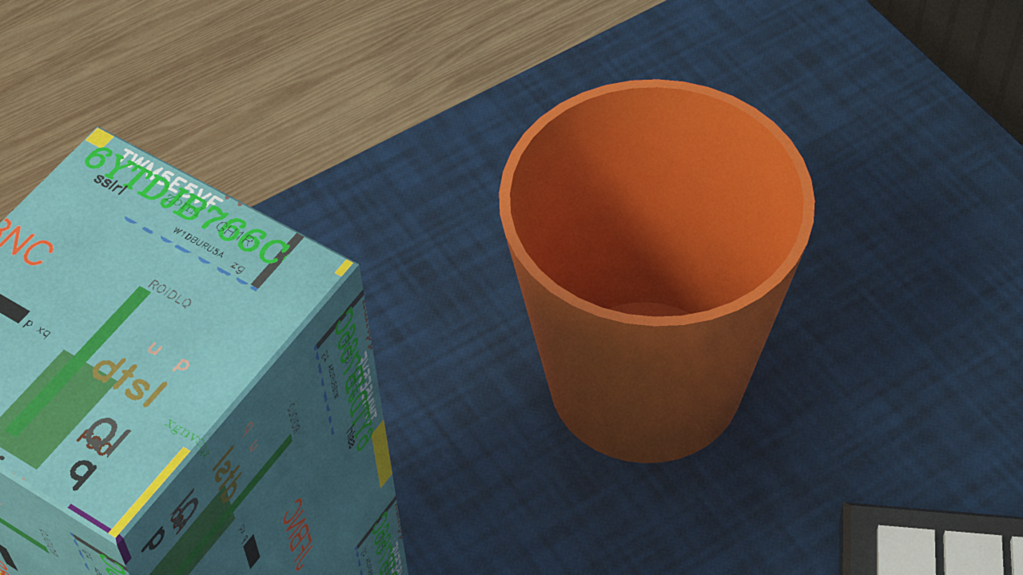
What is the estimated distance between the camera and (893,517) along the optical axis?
539 mm

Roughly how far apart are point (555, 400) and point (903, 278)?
0.126 meters

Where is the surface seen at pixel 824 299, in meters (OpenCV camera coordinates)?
(0.102, 0.004, 0.602)

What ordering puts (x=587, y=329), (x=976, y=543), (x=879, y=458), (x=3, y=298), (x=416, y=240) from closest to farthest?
(x=3, y=298) → (x=587, y=329) → (x=976, y=543) → (x=879, y=458) → (x=416, y=240)

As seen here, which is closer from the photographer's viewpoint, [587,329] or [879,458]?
[587,329]

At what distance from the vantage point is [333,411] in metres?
0.389

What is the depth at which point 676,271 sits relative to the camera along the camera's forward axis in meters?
0.585

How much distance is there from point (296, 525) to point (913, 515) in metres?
0.216

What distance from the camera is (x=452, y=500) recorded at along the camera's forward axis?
0.562 metres

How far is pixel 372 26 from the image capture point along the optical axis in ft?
4.970

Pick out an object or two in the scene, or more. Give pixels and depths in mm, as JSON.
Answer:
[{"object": "cup", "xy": [654, 245], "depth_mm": 579}]

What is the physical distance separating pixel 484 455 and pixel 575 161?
3.80 inches

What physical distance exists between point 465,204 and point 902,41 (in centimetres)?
17.2

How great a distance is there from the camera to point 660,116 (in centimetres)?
54.1

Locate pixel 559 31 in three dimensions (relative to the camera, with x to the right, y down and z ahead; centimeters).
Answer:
(3.9, -20.8, 150.6)

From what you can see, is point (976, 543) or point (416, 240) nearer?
point (976, 543)

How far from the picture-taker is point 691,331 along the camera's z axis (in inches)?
19.25

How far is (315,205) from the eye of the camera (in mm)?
630
